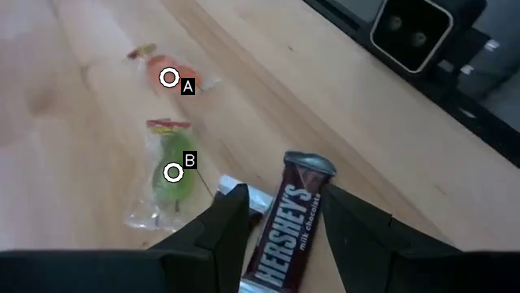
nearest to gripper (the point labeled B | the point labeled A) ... The point labeled B
